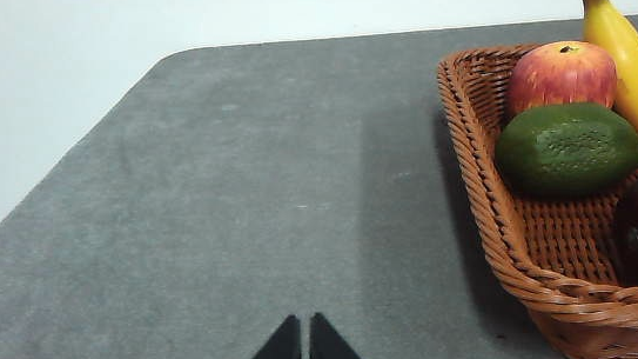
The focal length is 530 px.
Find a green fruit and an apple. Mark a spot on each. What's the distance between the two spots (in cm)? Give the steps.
Green fruit: at (570, 148), depth ≈ 32.8 cm
Apple: at (568, 71), depth ≈ 36.7 cm
Offset across the image ≈ 5.9 cm
Depth offset = 36.7 - 32.8 = 3.9 cm
Distance = sqrt(offset across the image^2 + depth offset^2) = sqrt(5.9^2 + 3.9^2) = 7.1 cm
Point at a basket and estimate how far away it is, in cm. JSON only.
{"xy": [546, 247], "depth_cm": 32.0}
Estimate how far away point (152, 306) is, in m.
0.335
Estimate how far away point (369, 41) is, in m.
0.752
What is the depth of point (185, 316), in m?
0.324
